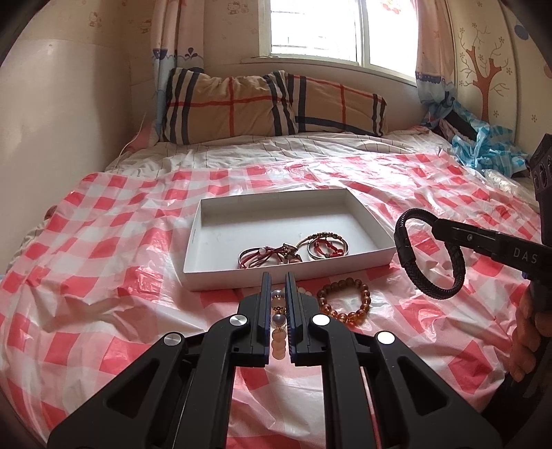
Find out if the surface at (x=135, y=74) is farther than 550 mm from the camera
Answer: Yes
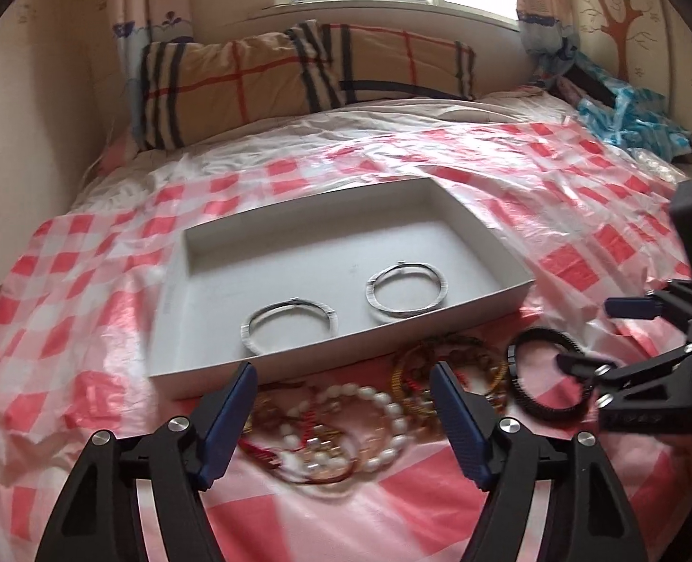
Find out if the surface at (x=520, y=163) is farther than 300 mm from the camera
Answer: Yes
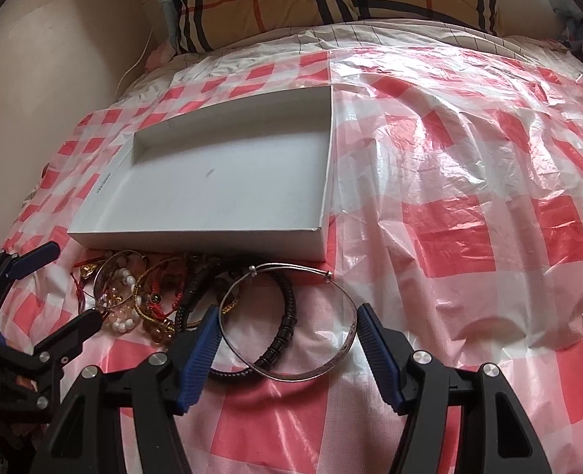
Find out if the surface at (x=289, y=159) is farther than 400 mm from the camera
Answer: No
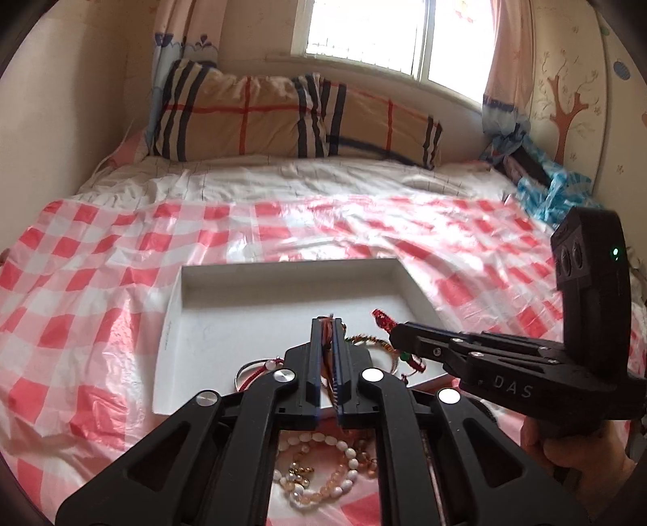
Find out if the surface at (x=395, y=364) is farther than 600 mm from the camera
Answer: No
